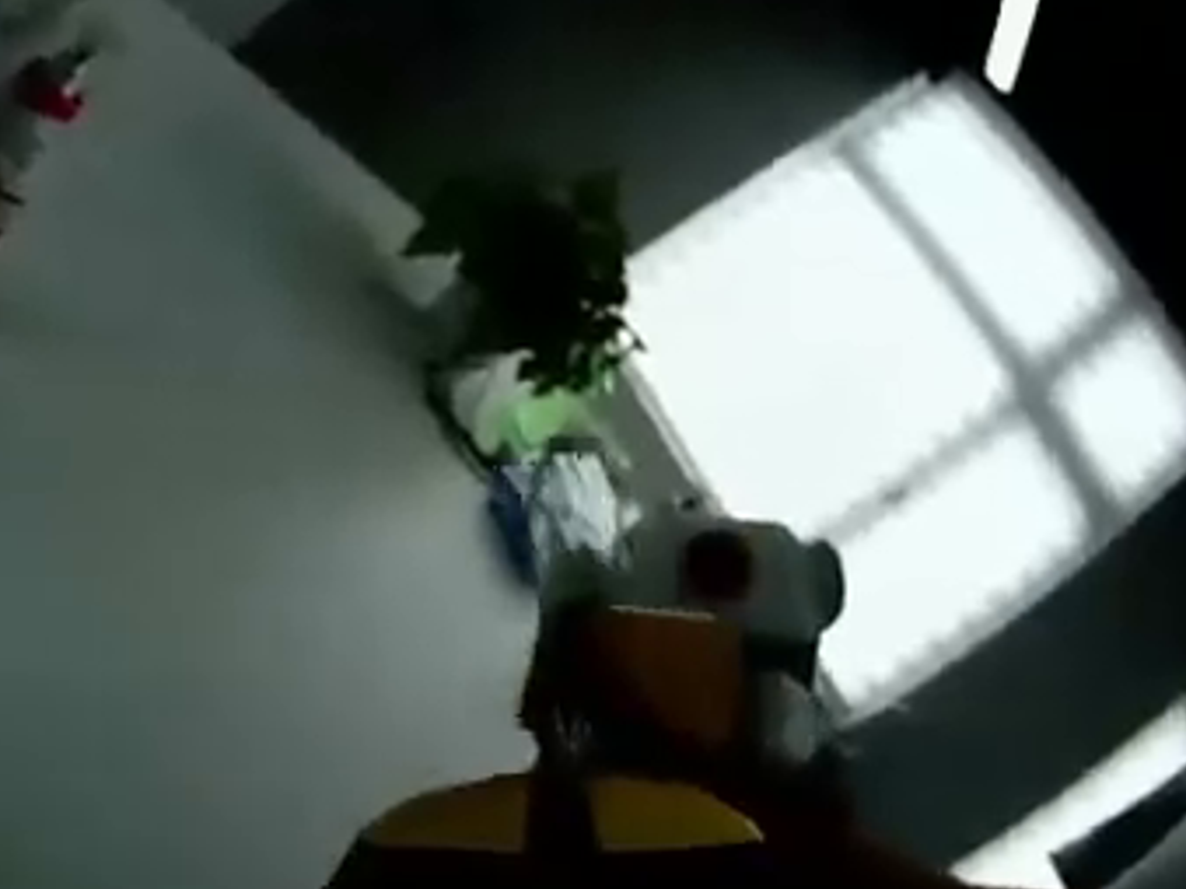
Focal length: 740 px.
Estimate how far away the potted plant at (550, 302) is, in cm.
113.7
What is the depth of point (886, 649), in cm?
220.0
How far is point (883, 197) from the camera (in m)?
2.43
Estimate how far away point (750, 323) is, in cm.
251.1
